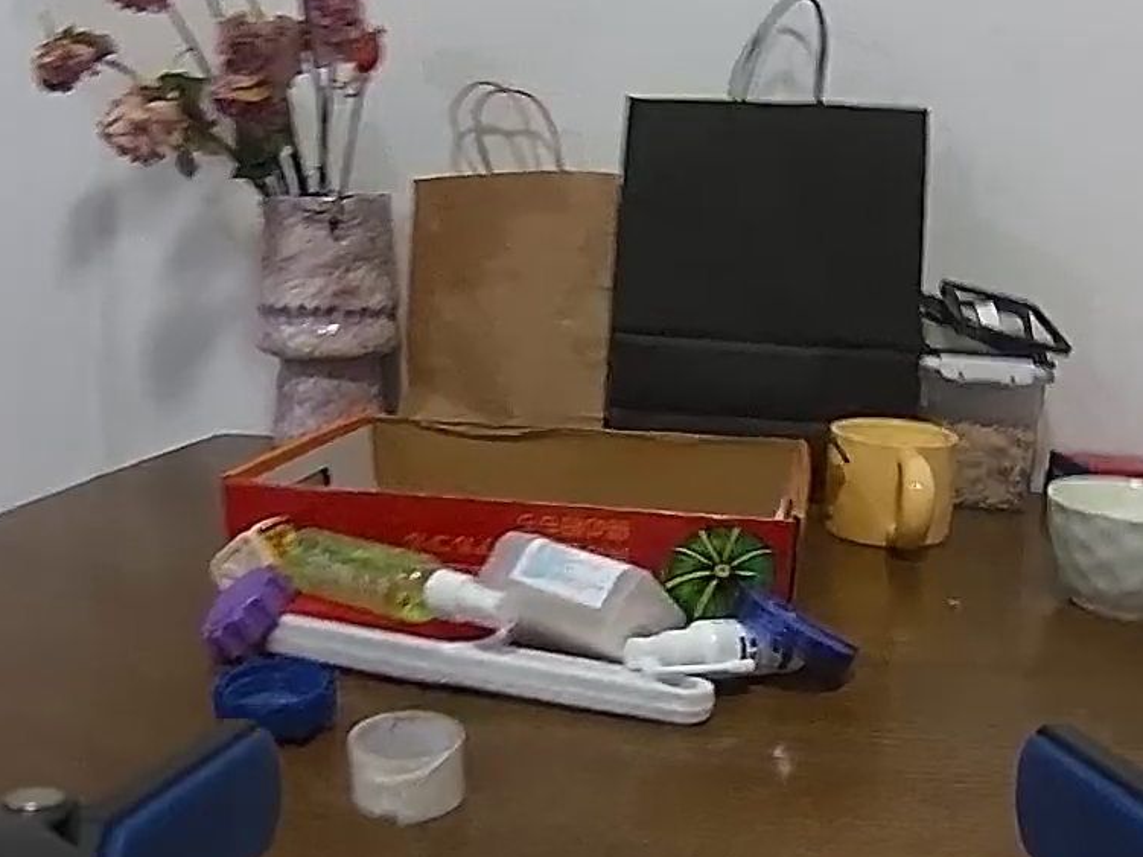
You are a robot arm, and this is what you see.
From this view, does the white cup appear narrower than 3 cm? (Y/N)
N

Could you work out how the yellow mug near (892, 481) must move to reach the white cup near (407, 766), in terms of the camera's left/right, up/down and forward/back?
left: 25.7 cm / down: 10.0 cm / back: 37.3 cm

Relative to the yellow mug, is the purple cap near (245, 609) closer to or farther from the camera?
closer

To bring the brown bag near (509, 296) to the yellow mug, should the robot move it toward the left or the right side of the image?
right

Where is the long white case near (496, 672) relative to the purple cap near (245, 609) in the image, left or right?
right

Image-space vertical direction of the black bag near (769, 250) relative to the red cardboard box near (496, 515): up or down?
up

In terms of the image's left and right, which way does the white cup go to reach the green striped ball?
right

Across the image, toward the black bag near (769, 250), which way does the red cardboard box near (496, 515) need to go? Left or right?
right

